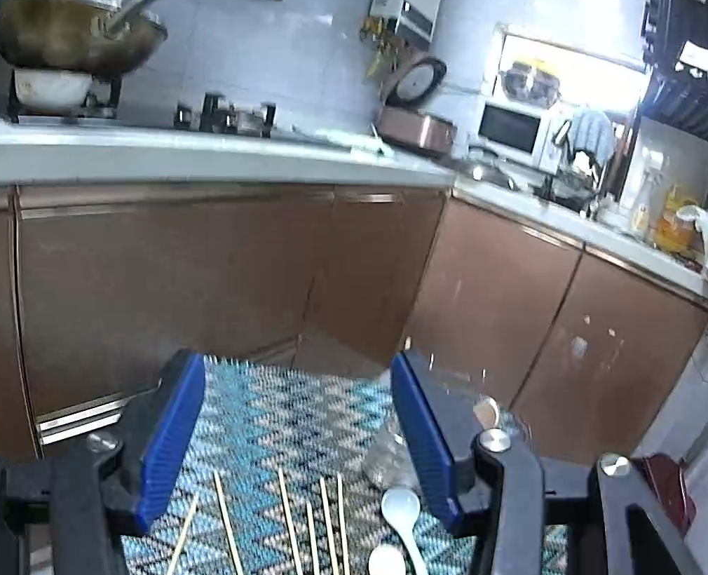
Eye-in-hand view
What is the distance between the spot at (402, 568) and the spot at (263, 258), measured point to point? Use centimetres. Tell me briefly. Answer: 51.1 centimeters
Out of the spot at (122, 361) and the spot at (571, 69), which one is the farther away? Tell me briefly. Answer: The spot at (571, 69) is the farther one.
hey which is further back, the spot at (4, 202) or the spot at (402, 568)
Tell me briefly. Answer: The spot at (402, 568) is the farther one.
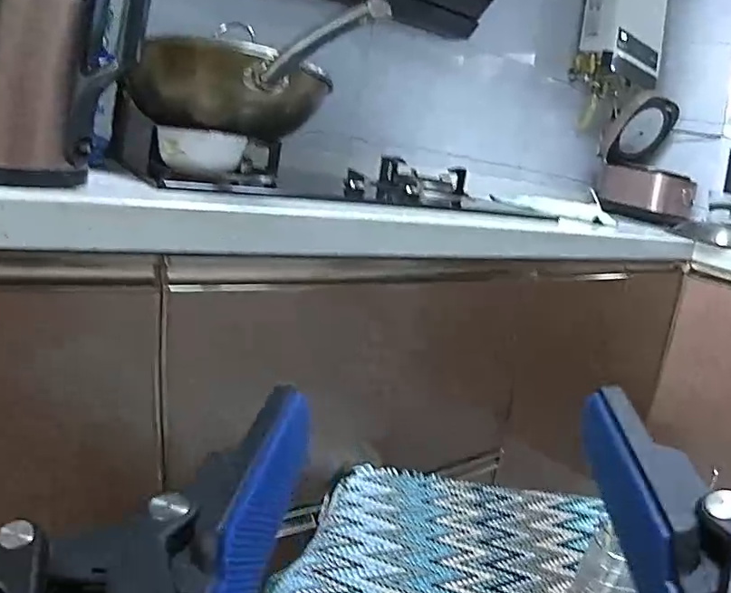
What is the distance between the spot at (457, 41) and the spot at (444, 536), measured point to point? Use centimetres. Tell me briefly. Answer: 116.2 centimeters
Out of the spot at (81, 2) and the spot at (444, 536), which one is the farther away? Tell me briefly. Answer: The spot at (444, 536) is the farther one.
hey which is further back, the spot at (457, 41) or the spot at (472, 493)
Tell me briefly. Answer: The spot at (457, 41) is the farther one.
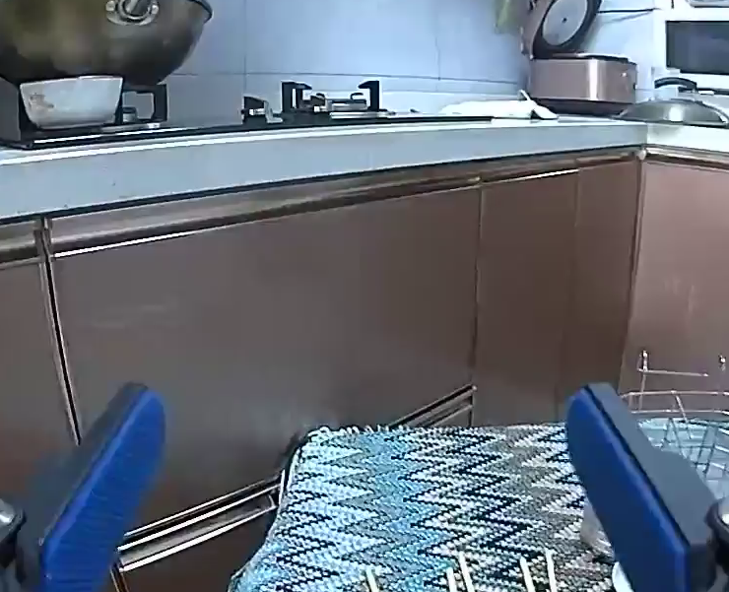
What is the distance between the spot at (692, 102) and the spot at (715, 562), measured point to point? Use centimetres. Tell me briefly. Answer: 136.7 centimeters
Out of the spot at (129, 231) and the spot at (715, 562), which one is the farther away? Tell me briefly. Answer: The spot at (129, 231) is the farther one.
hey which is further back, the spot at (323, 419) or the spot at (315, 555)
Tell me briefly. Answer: The spot at (323, 419) is the farther one.
